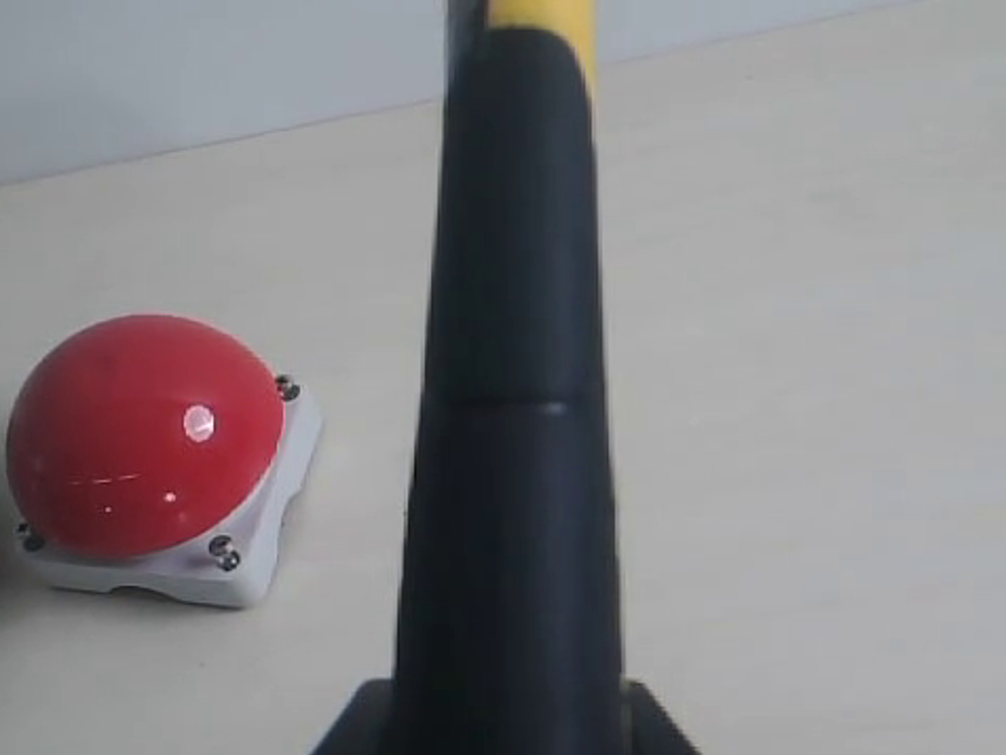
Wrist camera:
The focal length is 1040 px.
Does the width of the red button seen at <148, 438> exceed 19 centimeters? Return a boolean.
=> False
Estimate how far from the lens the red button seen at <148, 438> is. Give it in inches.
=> About 13 inches
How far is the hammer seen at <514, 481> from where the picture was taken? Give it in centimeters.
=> About 9 centimeters
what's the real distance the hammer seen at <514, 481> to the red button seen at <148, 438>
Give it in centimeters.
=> About 26 centimeters
